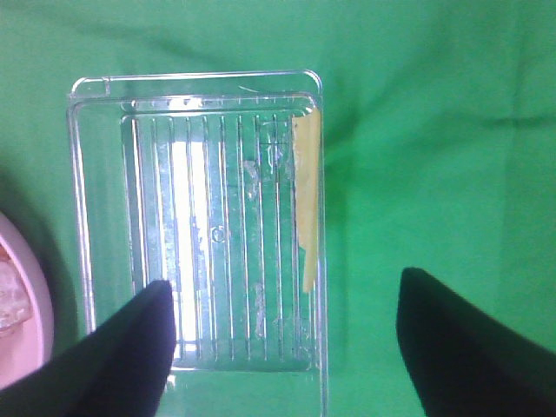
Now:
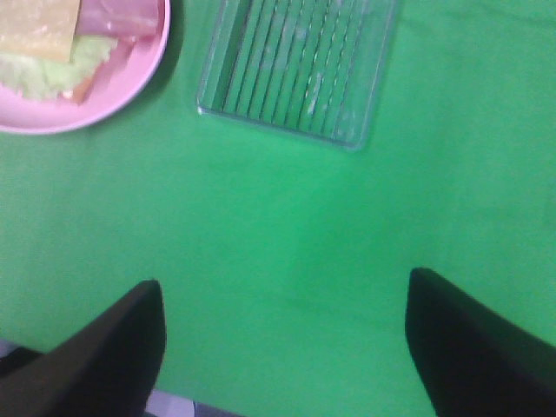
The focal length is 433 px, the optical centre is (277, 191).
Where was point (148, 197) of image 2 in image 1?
out of view
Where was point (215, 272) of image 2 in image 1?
out of view
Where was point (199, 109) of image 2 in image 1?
hidden
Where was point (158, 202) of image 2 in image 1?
out of view
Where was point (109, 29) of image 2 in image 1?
out of view
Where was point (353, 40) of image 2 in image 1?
[291, 226]
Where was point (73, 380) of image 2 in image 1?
on the gripper
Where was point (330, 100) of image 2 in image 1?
[280, 314]
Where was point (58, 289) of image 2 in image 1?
out of view
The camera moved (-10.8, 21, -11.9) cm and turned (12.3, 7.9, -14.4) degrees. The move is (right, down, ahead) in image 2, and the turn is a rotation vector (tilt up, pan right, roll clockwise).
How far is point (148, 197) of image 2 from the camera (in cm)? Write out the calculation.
Same point in image 1: out of view, so can't triangulate
Estimated depth: about 36.1 cm
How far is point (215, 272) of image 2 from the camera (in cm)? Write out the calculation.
Same point in image 1: out of view, so can't triangulate
Estimated depth: about 36.1 cm
